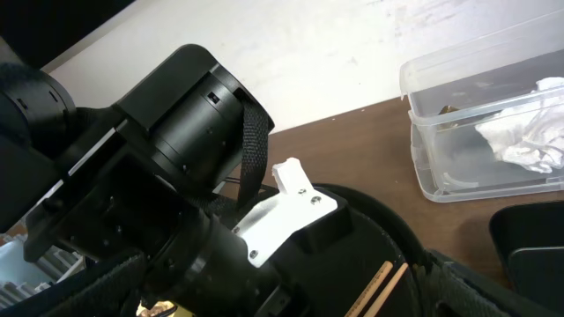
Where does the white tissue near x=523, y=132 sit laterally compared with the fingertips, in mm?

Right: 220 millimeters

How far off is the white tissue near x=523, y=132 from whoever took this picture, in mm?

256 millimeters

